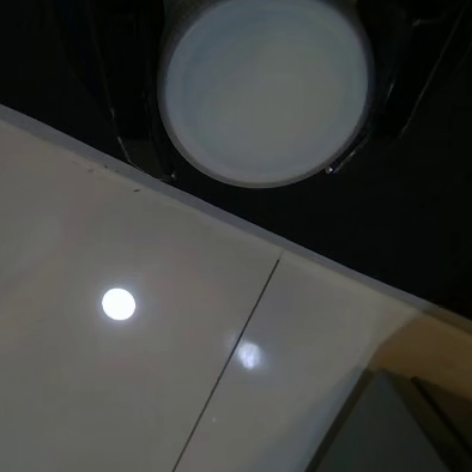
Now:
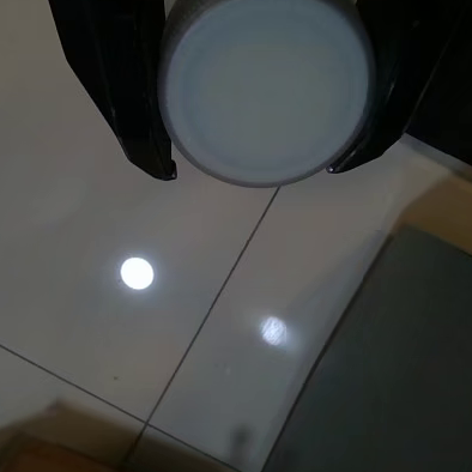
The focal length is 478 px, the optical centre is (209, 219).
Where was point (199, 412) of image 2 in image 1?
out of view
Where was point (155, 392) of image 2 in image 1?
out of view
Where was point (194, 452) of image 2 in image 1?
out of view
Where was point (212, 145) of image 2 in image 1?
moved
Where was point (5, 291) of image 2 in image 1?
out of view
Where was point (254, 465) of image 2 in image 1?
out of view
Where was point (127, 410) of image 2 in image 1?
out of view
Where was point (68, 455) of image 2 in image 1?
out of view
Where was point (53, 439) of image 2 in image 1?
out of view
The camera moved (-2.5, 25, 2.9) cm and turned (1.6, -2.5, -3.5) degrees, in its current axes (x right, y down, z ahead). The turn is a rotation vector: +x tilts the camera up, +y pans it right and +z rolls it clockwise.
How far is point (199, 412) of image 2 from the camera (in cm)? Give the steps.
Same point in image 1: out of view, so can't triangulate
Depth by eye ≈ 80.2 cm
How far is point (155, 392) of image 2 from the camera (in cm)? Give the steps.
Same point in image 1: out of view, so can't triangulate
Depth by eye ≈ 80.1 cm
